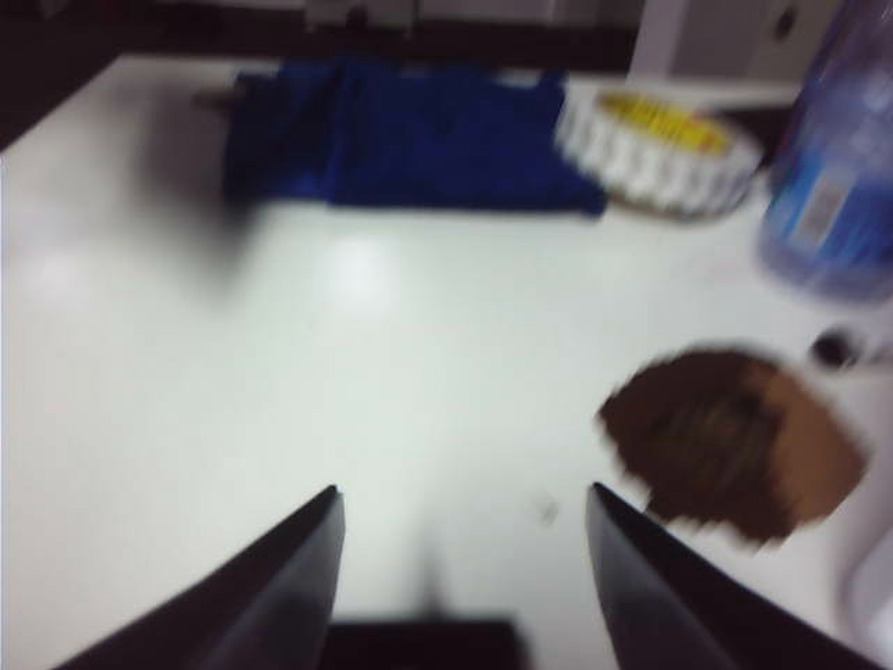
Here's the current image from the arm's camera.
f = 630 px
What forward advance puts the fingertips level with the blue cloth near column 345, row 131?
313 mm
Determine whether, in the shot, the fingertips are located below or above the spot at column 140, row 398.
Below
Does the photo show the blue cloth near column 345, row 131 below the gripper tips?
No
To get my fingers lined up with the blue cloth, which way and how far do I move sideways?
Left: 61 mm
